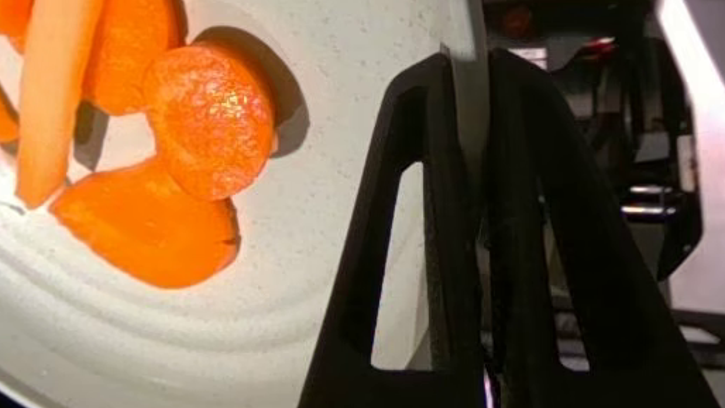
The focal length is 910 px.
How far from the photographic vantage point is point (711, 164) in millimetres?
883

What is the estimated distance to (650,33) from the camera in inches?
33.96

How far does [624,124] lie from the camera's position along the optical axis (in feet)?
3.19

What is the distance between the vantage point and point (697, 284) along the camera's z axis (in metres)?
0.95

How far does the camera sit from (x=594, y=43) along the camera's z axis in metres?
0.89

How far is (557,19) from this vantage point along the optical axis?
0.88 m

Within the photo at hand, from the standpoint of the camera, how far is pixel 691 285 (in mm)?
949
